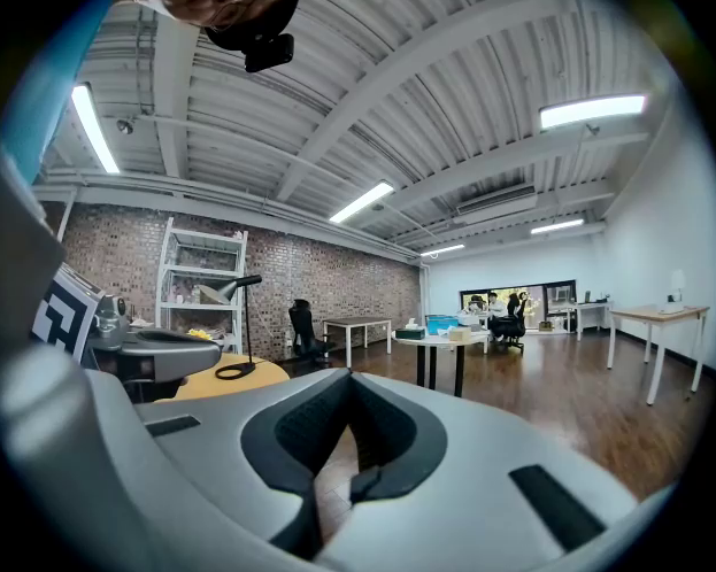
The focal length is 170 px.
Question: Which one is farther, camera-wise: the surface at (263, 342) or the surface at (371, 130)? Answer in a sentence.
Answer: Checking the surface at (263, 342) against the surface at (371, 130), the farther from the camera turns out to be the surface at (263, 342).

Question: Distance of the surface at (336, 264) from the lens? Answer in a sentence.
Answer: The camera sees the surface at (336, 264) at a depth of 386 centimeters.

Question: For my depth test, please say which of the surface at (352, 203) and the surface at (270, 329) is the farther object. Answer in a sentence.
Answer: Of the surface at (352, 203) and the surface at (270, 329), the camera is farther from the surface at (270, 329).

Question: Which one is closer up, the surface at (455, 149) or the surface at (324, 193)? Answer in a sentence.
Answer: Of the surface at (455, 149) and the surface at (324, 193), the camera is closer to the surface at (455, 149).

